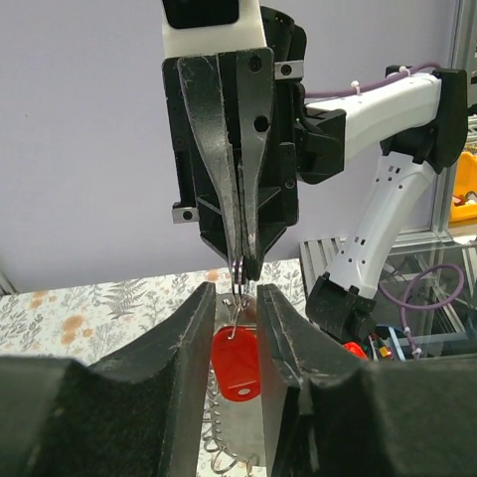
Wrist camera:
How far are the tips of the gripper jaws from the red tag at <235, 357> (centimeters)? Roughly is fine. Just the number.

3

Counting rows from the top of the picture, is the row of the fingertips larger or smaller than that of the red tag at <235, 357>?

smaller

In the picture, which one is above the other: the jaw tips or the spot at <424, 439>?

the jaw tips

